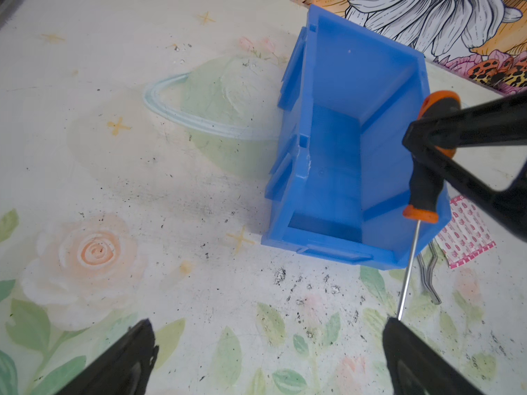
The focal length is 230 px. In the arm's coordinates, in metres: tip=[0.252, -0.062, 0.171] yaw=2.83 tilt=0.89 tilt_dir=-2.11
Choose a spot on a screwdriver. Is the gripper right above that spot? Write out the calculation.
Screwdriver: pixel (423, 187)
Spot straight below the gripper: (226, 317)
Gap right in the image ≈ 0.115 m
Gap up in the image ≈ 0.081 m
Image right, in the arm's axes = (cos(yaw), sin(yaw)) = (cos(2.83), sin(2.83)) = (-0.952, 0.307)
Image up, in the arm's axes = (-sin(yaw), cos(yaw)) = (-0.307, -0.952)
Move = gap right × image right + gap up × image up = 0.115 × (-0.952, 0.307) + 0.081 × (-0.307, -0.952) = (-0.134, -0.042) m
Goal = tip + move = (0.252, -0.062) + (-0.134, -0.042) = (0.118, -0.104) m
Distance to move = √((-0.134)² + (-0.042)²) = 0.140 m
Lined up (within 0.02 m)? 0.140 ≥ 0.02, so no
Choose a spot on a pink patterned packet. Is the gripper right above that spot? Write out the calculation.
Pink patterned packet: pixel (464, 234)
Spot straight below the gripper: (226, 317)
Gap right in the image ≈ 0.366 m
Gap up in the image ≈ 0.105 m
Image right, in the arm's axes = (cos(yaw), sin(yaw)) = (cos(2.83), sin(2.83)) = (-0.952, 0.307)
Image up, in the arm's axes = (-sin(yaw), cos(yaw)) = (-0.307, -0.952)
Move = gap right × image right + gap up × image up = 0.366 × (-0.952, 0.307) + 0.105 × (-0.307, -0.952) = (-0.381, 0.012) m
Goal = tip + move = (0.252, -0.062) + (-0.381, 0.012) = (-0.129, -0.050) m
Distance to move = √((-0.381)² + 0.012²) = 0.381 m
Lined up (within 0.02 m)? 0.381 ≥ 0.02, so no
